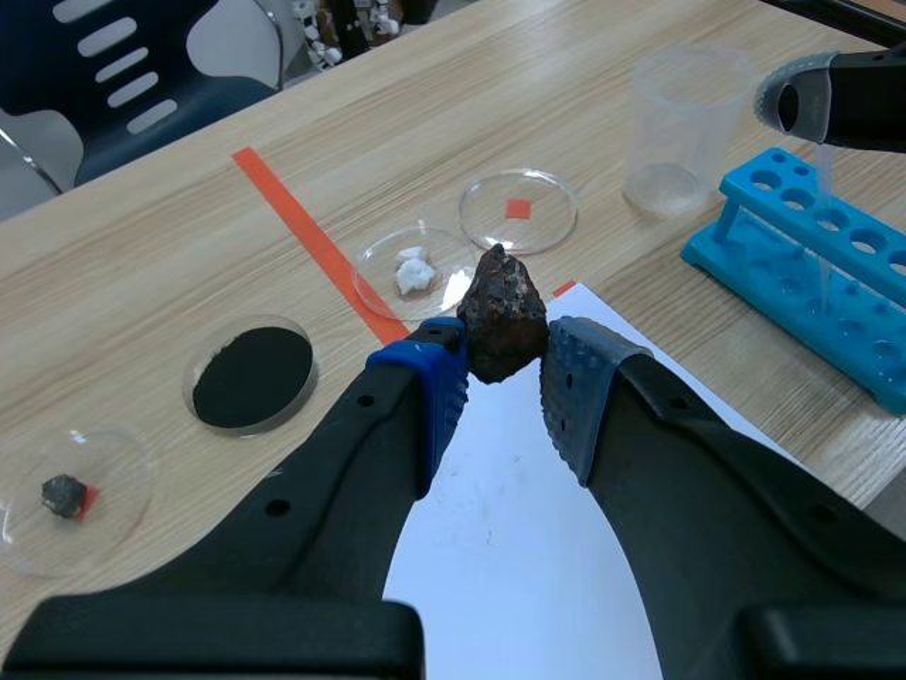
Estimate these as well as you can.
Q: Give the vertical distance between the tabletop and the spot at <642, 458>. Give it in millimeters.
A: 204 mm
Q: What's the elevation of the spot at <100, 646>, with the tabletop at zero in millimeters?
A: 252 mm
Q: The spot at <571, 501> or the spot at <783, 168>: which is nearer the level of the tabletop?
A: the spot at <571, 501>
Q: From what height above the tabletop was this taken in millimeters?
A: 304 mm
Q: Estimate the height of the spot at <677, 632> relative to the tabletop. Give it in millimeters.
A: 197 mm
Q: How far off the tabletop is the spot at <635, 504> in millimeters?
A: 196 mm
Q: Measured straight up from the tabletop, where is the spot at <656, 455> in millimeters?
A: 209 mm
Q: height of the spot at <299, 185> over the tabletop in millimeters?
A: 0 mm
